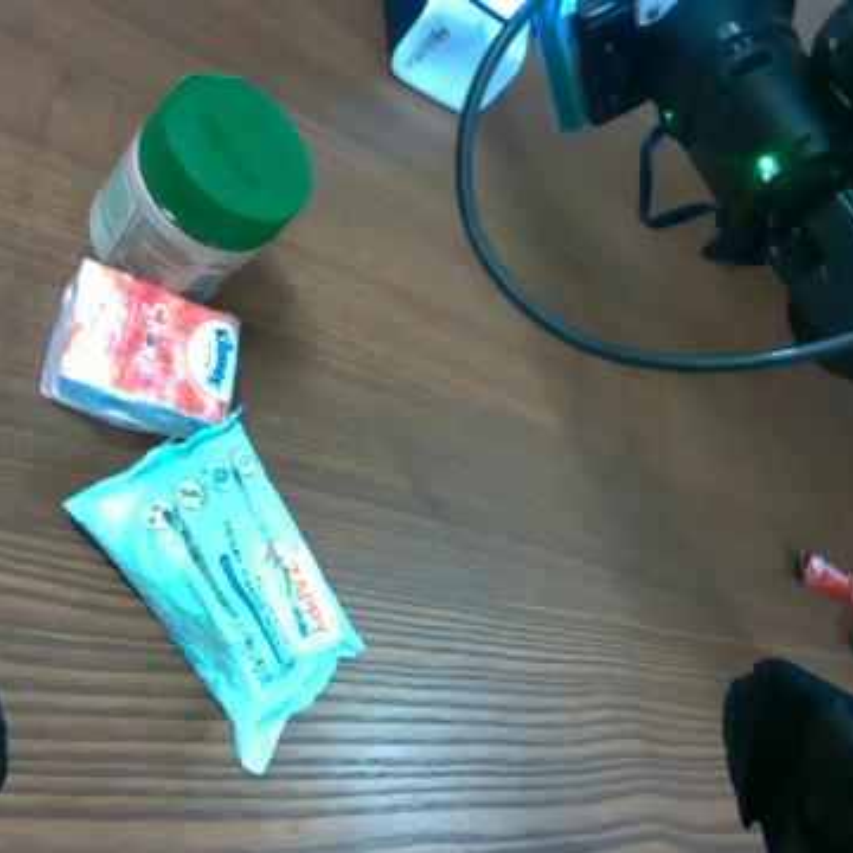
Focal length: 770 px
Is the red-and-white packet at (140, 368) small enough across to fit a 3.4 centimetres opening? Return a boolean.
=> False
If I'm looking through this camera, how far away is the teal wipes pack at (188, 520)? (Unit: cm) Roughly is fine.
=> ~29 centimetres.
